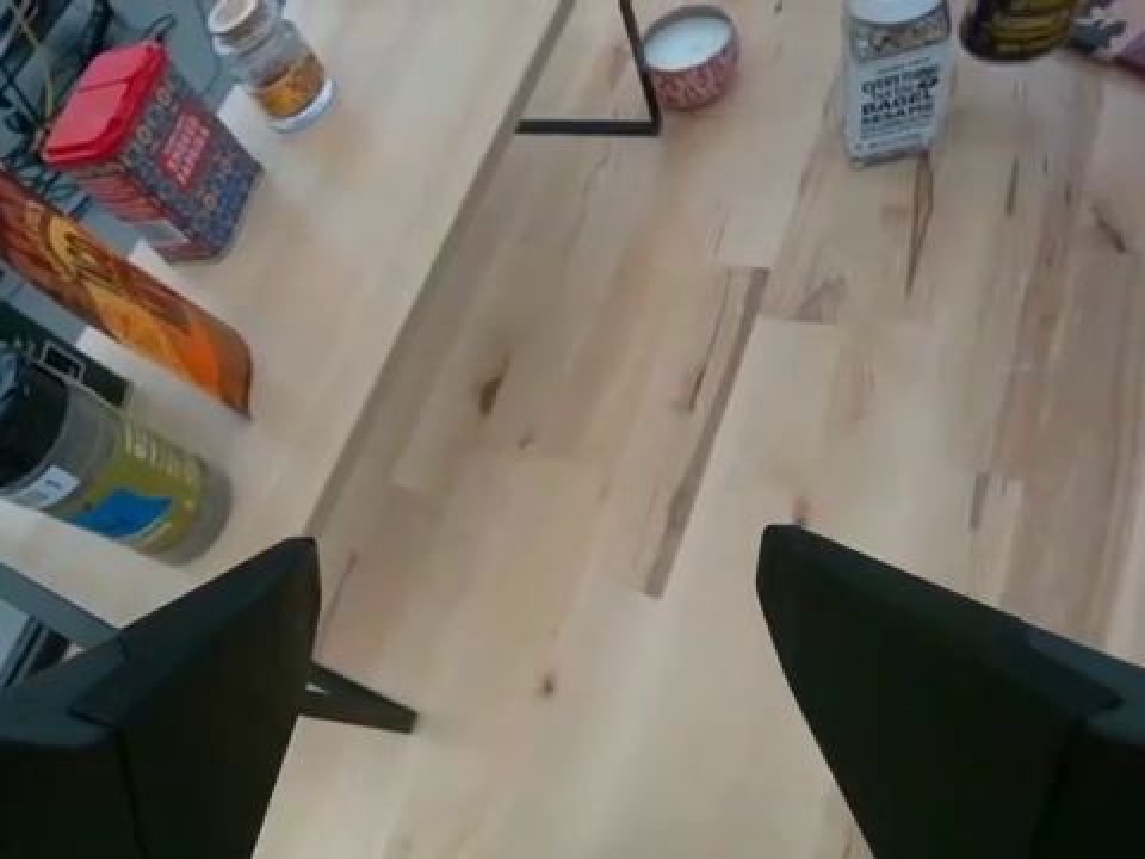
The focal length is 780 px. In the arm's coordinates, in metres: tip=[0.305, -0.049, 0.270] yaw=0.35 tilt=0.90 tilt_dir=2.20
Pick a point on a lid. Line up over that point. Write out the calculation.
Lid: pixel (110, 91)
Going straight down, the gripper lands at: (695, 767)
Gap right in the image: about -0.197 m
Gap up in the image: about 0.262 m
Image right, in the arm's axes = (cos(yaw), sin(yaw)) = (cos(0.35), sin(0.35)) = (0.939, 0.343)
Image up, in the arm's axes = (-sin(yaw), cos(yaw)) = (-0.343, 0.939)
Move = gap right * image right + gap up * image up = -0.197 * (0.939, 0.343) + 0.262 * (-0.343, 0.939) = (-0.275, 0.178) m
Target = tip + move = (0.305, -0.049) + (-0.275, 0.178) = (0.030, 0.129) m
Distance to move = sqrt((-0.275)^2 + 0.178^2) = 0.328 m
Lined up already (within 0.02 m)? 0.328 >= 0.02, so no
